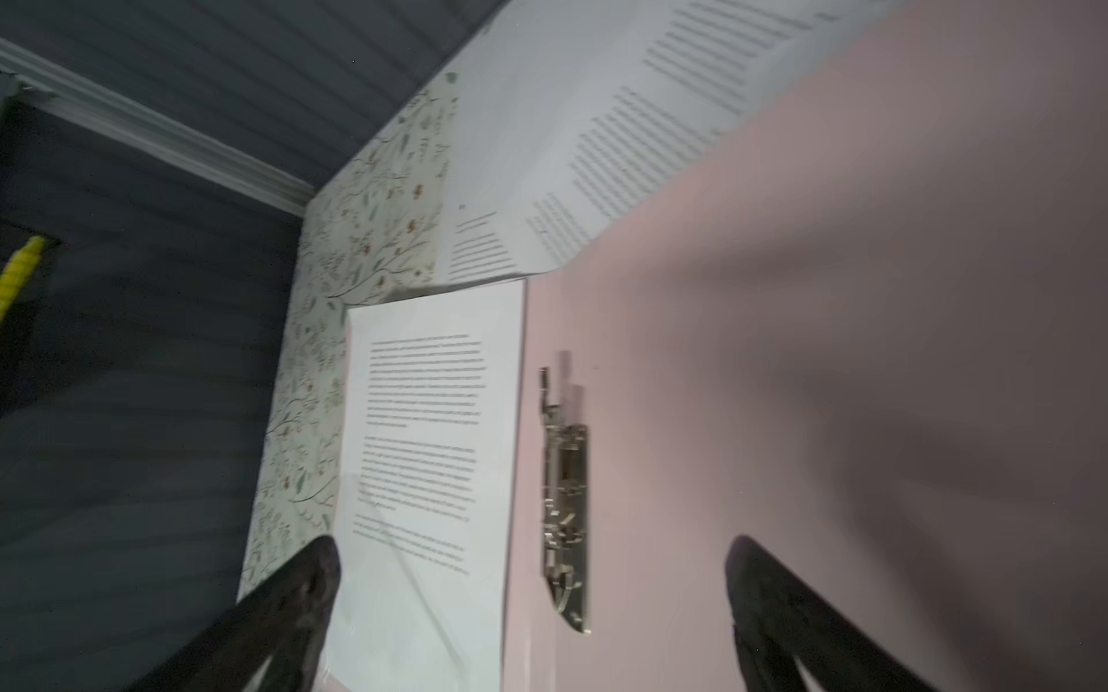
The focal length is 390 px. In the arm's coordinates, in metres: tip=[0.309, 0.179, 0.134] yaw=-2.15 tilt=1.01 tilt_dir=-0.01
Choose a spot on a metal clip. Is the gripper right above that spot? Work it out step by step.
Metal clip: at (567, 438)
Spot straight below the gripper: (703, 516)
Gap right in the image ≈ -0.076 m
Gap up in the image ≈ 0.038 m
Image right, in the arm's axes = (cos(yaw), sin(yaw)) = (cos(-2.15), sin(-2.15)) = (-0.547, -0.837)
Image up, in the arm's axes = (-sin(yaw), cos(yaw)) = (0.837, -0.547)
Move = gap right × image right + gap up × image up = -0.076 × (-0.547, -0.837) + 0.038 × (0.837, -0.547) = (0.073, 0.043) m
Target = tip + move = (0.309, 0.179) + (0.073, 0.043) = (0.382, 0.222) m
Distance to move = √(0.073² + 0.043²) = 0.085 m
Lined up (within 0.02 m)? 0.085 ≥ 0.02, so no
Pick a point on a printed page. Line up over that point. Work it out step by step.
Printed page: at (433, 378)
Spot straight below the gripper: (703, 516)
Gap right in the image ≈ -0.223 m
Gap up in the image ≈ 0.097 m
Image right, in the arm's axes = (cos(yaw), sin(yaw)) = (cos(-2.15), sin(-2.15)) = (-0.547, -0.837)
Image up, in the arm's axes = (-sin(yaw), cos(yaw)) = (0.837, -0.547)
Move = gap right × image right + gap up × image up = -0.223 × (-0.547, -0.837) + 0.097 × (0.837, -0.547) = (0.203, 0.134) m
Target = tip + move = (0.309, 0.179) + (0.203, 0.134) = (0.512, 0.313) m
Distance to move = √(0.203² + 0.134²) = 0.243 m
Lined up before the move (within 0.02 m)? 0.243 ≥ 0.02, so no
